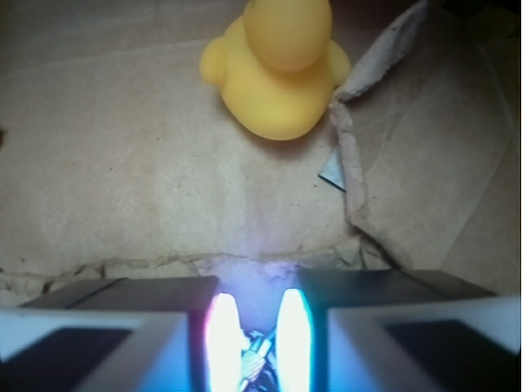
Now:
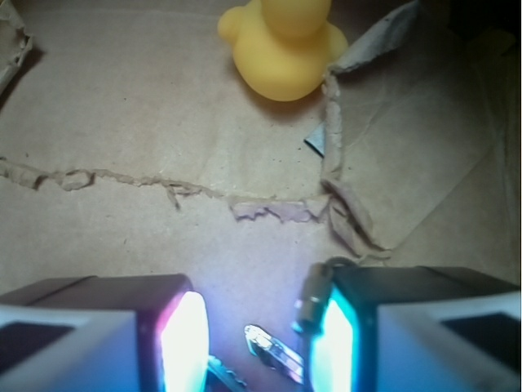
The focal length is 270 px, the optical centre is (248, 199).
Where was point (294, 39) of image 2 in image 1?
[293, 73]
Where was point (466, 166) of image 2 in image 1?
[490, 166]
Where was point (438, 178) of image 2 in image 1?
[465, 187]
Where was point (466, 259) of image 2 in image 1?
[502, 265]
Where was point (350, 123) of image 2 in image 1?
[365, 147]
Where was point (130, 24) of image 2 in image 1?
[92, 74]
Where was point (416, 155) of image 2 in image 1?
[439, 166]
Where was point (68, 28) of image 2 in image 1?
[22, 96]
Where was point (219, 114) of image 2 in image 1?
[221, 165]
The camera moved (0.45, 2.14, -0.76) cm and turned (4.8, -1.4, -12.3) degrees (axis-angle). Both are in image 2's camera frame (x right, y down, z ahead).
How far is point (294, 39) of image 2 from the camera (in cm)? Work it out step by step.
Same point in image 1: (293, 73)
Lens distortion: small
Without the rotation = (293, 73) rotated by (-4.8, 1.4, 12.3) degrees = (321, 111)
Shift in y = 111 − 39 = 72 px
Pixels from centre = 111 − 199 = -88 px
Depth = (focal length × move down − pixels from centre × move ahead) / shift = (270 × 2.14 − (-88) × (-0.76)) / 72 = (577.8 − 66.88) / 72 = 510.92 / 72 = 7.1 cm
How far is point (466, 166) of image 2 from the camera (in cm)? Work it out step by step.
Same point in image 1: (490, 166)
Lens distortion: too large to triangulate
Depth ≈ 7.6 cm
